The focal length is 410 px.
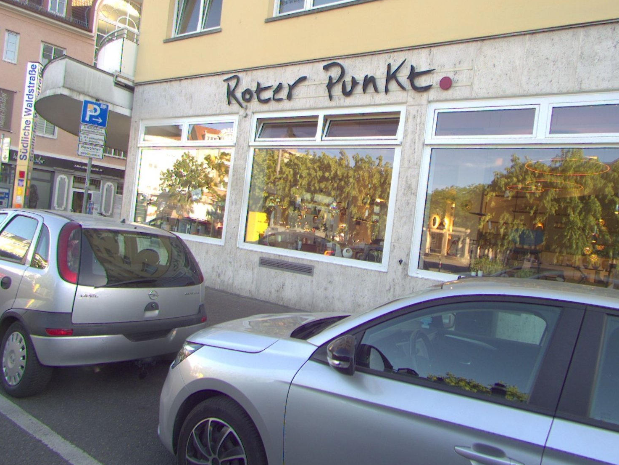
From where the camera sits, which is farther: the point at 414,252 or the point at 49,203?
the point at 49,203

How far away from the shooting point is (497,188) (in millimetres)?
14190

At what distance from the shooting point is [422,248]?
6297 mm

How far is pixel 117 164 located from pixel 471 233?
2291 cm

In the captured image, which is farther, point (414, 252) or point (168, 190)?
point (168, 190)

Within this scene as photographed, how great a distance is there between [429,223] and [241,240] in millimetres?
3722

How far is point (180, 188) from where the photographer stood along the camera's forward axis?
1155 cm

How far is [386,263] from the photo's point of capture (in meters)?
6.58

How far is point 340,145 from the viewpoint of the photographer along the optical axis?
281 inches

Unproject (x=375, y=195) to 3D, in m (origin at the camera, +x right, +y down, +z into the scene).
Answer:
(2.09, -1.14, 13.07)

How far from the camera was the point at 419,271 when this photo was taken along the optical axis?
6267mm

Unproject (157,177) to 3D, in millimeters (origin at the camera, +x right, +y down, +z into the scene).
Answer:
(-3862, -1345, 10938)

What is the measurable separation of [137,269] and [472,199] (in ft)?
30.9

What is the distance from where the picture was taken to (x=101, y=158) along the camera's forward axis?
25.8 feet

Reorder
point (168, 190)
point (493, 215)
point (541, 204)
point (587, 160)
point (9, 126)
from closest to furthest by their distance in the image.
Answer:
1. point (587, 160)
2. point (168, 190)
3. point (541, 204)
4. point (493, 215)
5. point (9, 126)

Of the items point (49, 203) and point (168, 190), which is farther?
point (49, 203)

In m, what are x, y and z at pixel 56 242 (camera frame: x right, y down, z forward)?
(-2.00, 0.08, 3.42)

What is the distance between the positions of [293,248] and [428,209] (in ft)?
11.9

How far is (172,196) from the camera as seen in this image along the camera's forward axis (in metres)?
10.4

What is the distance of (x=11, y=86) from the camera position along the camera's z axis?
929 inches

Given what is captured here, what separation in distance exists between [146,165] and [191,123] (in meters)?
1.96

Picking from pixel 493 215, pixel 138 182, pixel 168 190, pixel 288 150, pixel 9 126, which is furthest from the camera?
pixel 9 126

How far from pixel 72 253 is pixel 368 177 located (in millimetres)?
9958
